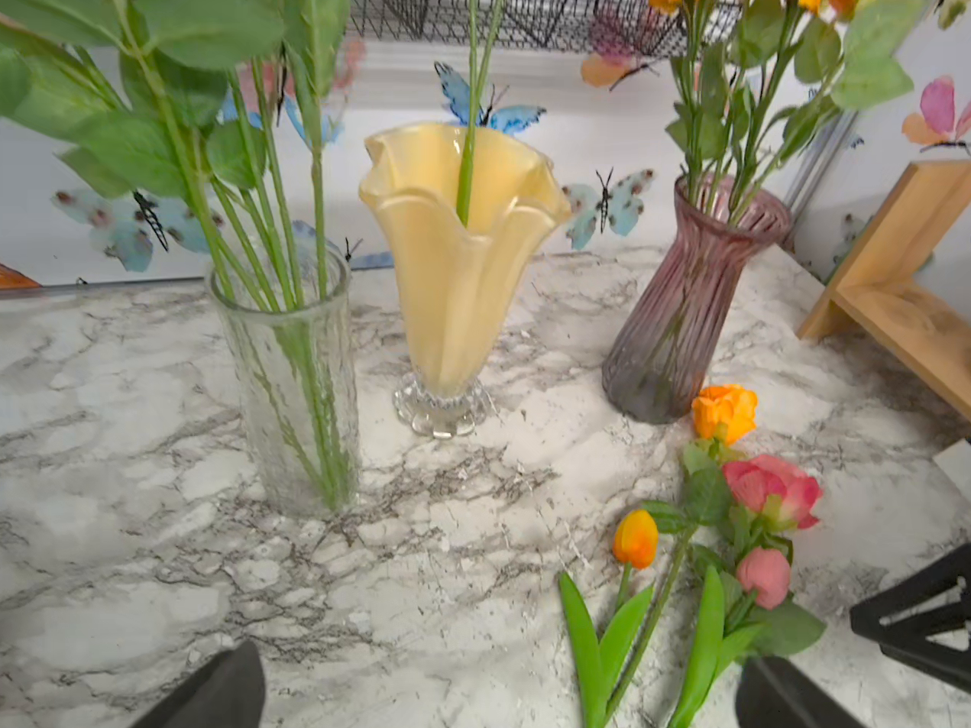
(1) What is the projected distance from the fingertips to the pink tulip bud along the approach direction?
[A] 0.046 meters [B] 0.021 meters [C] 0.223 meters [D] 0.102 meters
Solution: [C]
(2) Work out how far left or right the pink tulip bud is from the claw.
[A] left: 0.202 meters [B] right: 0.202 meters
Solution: [B]
